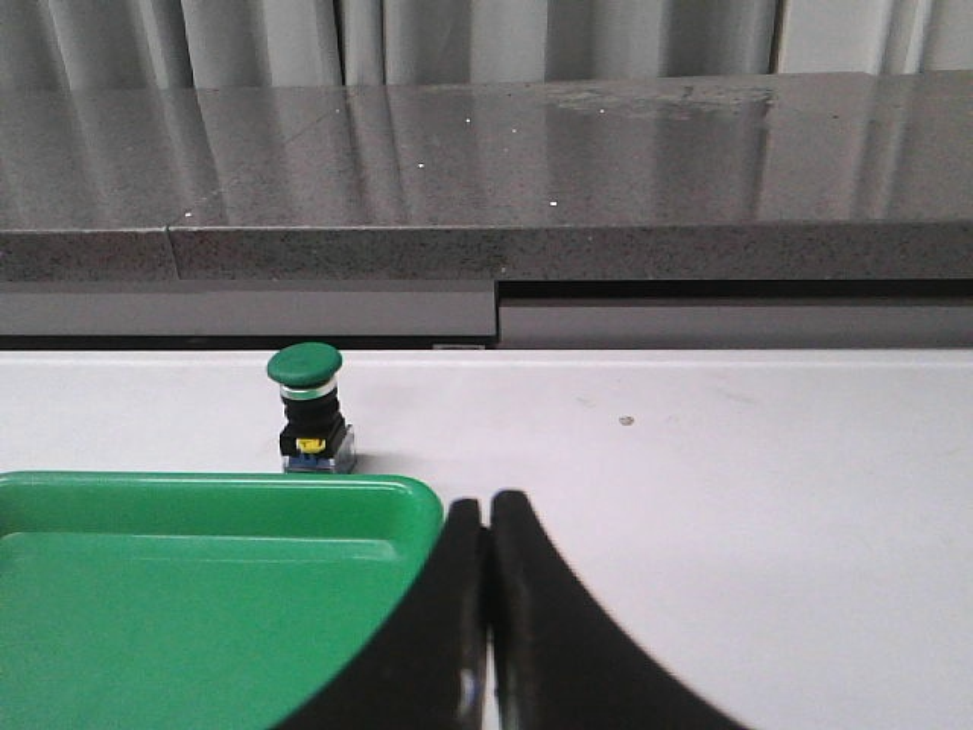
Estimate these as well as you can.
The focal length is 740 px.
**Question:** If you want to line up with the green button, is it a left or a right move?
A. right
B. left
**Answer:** B

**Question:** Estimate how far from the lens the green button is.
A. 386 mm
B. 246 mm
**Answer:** A

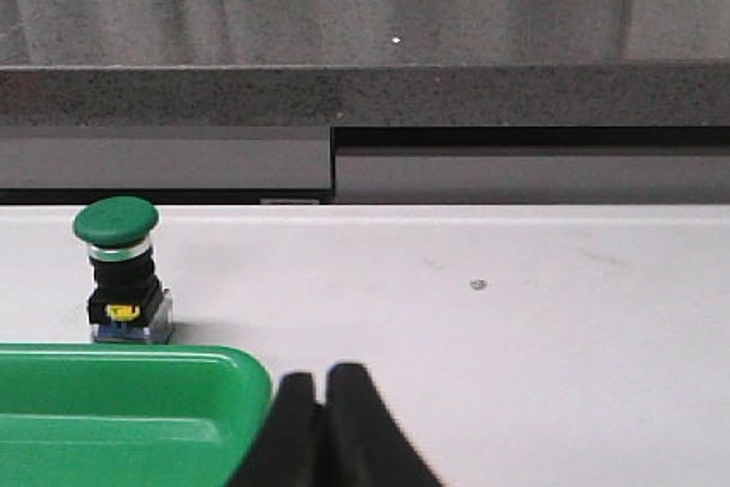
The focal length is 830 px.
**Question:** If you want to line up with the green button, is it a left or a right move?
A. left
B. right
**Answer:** A

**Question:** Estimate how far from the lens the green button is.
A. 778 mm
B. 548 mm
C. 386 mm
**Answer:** C

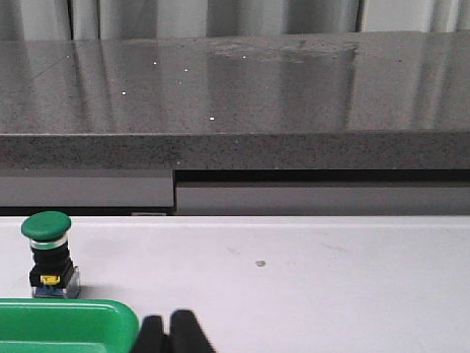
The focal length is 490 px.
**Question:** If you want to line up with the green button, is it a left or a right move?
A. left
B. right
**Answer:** A

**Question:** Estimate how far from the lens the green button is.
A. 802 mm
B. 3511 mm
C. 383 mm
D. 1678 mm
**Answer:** C

